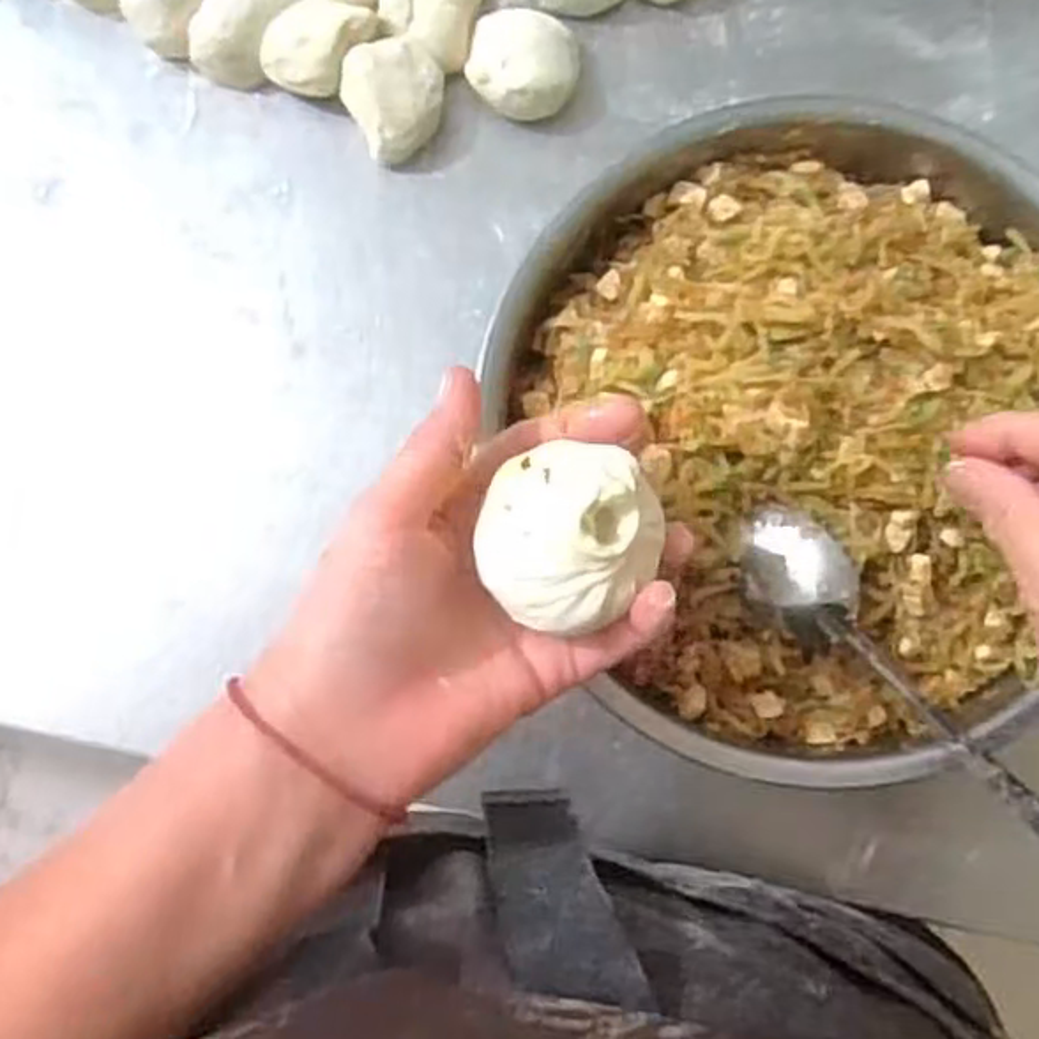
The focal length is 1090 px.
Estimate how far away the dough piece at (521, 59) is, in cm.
49.8
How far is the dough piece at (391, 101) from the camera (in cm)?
49.7
